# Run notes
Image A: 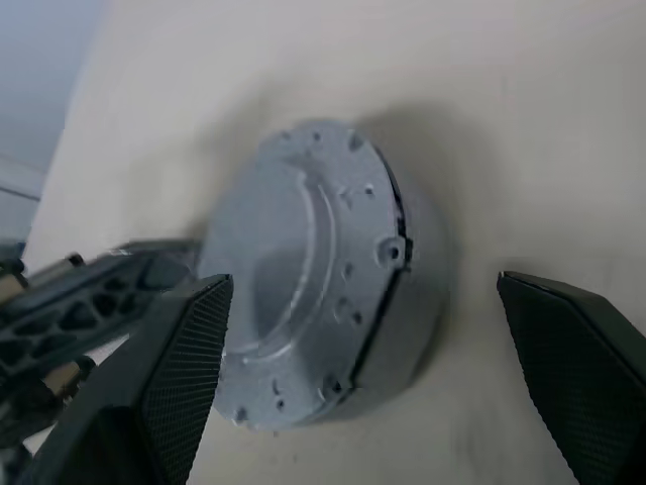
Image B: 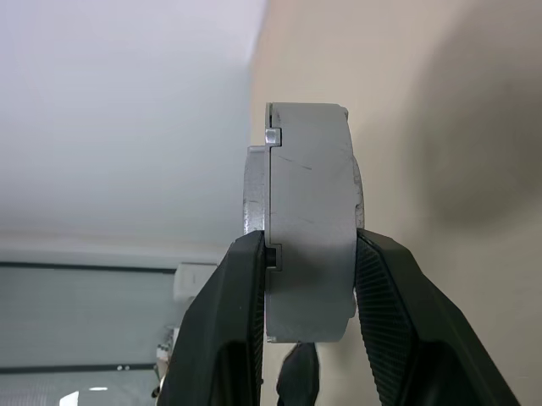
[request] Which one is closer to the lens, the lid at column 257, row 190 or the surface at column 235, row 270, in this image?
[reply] the surface at column 235, row 270
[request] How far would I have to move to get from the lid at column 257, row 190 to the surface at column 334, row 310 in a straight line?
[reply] approx. 0.042m
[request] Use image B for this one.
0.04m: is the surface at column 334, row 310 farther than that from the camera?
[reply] yes
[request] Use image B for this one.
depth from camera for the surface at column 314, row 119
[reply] approx. 0.105m
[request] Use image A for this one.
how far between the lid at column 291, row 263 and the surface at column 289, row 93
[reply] approx. 0.117m
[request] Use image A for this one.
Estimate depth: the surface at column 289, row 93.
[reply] approx. 0.195m
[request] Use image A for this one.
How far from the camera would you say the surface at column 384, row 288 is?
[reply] approx. 0.089m
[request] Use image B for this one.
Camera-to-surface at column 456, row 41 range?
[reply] approx. 0.171m
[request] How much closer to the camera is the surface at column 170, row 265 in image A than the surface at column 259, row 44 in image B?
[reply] 0.567m
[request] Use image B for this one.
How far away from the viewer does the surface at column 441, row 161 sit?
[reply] approx. 0.178m
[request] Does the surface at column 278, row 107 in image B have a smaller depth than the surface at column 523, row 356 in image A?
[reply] no
